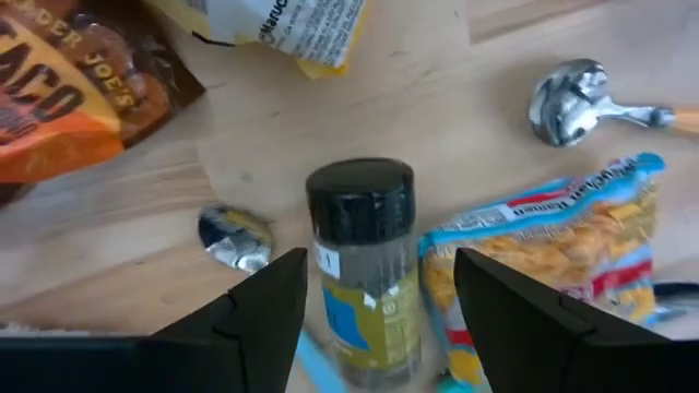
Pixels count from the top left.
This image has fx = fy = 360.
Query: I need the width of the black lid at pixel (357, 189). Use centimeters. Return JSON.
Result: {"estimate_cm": 4.2}
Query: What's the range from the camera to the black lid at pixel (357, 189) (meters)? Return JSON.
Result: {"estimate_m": 0.133}
